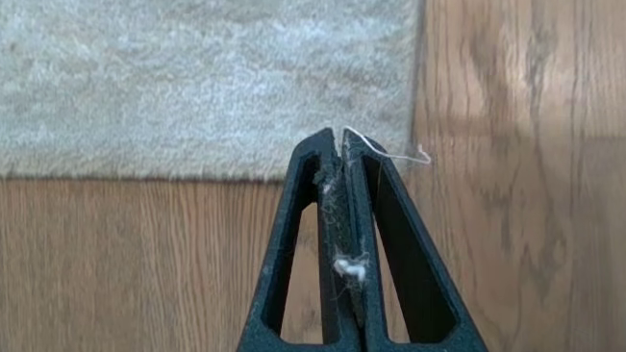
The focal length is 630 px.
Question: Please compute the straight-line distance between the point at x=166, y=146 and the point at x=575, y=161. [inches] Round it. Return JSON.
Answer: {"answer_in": 14}

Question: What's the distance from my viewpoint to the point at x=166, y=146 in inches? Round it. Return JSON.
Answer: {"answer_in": 21}

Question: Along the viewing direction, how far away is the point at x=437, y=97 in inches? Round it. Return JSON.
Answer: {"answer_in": 21}

